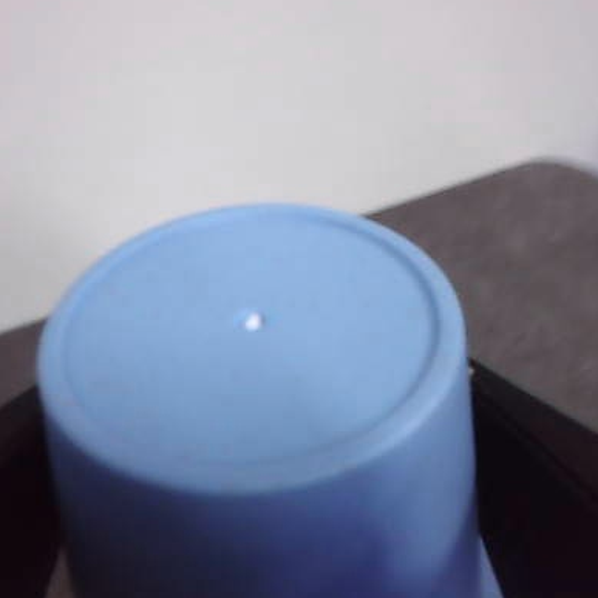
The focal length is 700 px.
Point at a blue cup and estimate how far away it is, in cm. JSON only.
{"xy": [255, 399], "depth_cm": 8.4}
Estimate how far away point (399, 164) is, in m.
0.925
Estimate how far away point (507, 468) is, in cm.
10.4
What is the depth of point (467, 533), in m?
0.094
